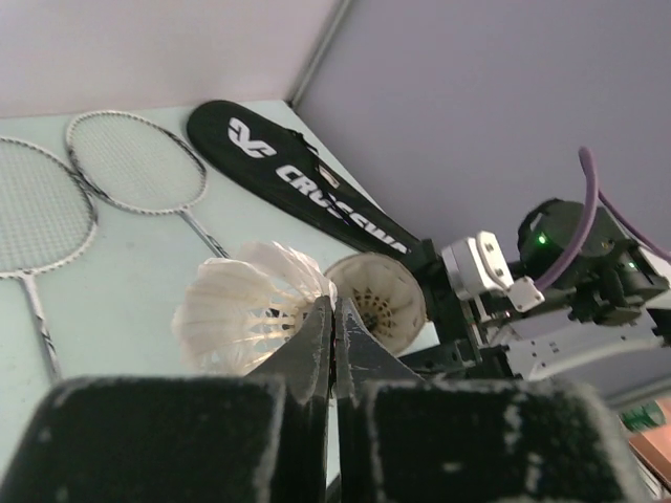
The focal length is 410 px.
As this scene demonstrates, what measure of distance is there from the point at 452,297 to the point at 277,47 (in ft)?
2.57

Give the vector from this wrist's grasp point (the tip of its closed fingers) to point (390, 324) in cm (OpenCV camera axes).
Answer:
(3.2, 2.4, 9.4)

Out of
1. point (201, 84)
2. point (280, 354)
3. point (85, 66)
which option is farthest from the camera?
point (201, 84)

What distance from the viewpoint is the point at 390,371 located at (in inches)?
3.19

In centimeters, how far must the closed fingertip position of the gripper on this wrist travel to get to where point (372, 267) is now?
10.2

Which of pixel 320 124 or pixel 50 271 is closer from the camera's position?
pixel 50 271

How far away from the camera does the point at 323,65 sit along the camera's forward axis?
101.9 centimetres

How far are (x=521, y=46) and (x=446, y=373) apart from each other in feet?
2.26

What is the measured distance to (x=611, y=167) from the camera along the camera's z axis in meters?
0.73

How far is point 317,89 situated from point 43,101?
612 millimetres

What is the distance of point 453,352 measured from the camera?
329mm

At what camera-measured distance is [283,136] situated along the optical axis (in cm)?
91.8

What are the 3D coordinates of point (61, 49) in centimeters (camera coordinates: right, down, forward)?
(-40.6, -30.0, 59.4)

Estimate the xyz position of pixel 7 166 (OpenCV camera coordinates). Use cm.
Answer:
(-45.8, -12.2, 56.1)

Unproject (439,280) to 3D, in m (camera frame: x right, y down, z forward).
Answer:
(0.095, 0.024, 0.386)

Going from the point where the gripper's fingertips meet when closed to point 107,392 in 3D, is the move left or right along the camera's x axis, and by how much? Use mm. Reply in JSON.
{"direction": "left", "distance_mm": 17}

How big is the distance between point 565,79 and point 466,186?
270 millimetres

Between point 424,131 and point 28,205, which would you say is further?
point 424,131

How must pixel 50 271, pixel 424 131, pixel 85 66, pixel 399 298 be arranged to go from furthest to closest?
pixel 424 131 → pixel 85 66 → pixel 50 271 → pixel 399 298

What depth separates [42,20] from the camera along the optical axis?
1.805 feet

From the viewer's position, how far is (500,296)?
0.943ft

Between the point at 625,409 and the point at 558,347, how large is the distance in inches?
15.39

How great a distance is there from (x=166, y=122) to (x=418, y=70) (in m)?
0.54

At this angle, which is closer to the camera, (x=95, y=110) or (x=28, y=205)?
(x=28, y=205)

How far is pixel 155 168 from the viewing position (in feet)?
2.27

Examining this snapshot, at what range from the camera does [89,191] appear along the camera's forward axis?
23.69 inches

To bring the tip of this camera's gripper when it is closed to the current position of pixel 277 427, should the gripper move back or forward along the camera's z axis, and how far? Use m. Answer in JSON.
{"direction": "back", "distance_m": 0.112}
